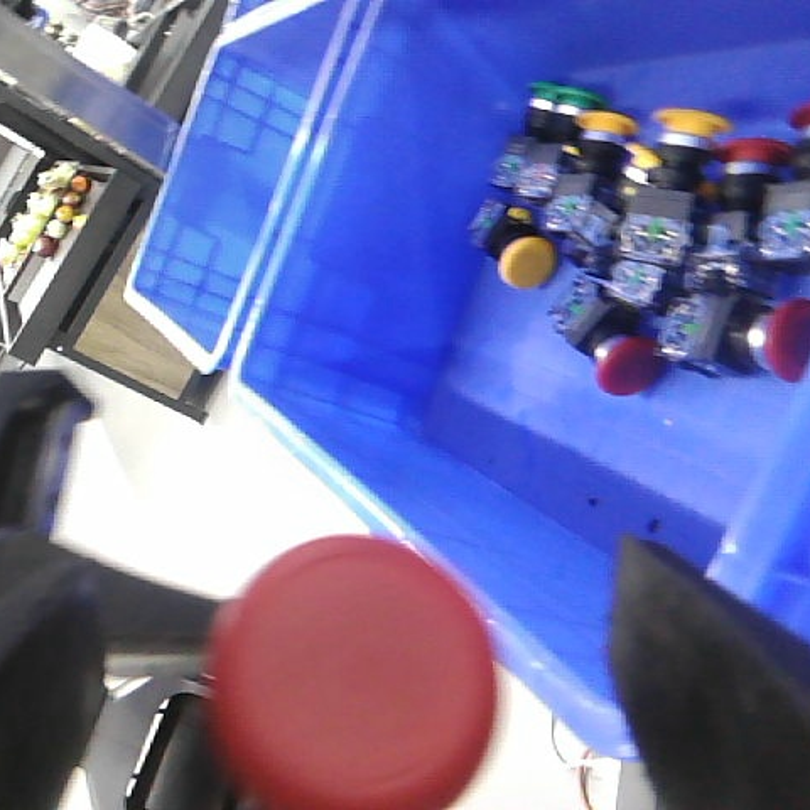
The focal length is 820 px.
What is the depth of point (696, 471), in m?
0.435
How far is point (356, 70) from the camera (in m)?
0.571
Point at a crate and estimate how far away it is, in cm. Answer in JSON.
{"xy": [422, 383], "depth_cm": 65.4}
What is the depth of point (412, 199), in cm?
61.2
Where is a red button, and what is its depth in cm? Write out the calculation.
Position in the image: (351, 657)
Opposite edges: (210, 673), (493, 673)
Size in the image = 493 - 210 = 283 px
Physical size: about 3.3 cm
Depth = focal length * physical size / size in the image = 820 * 3.3 / 283 = 9.6 cm
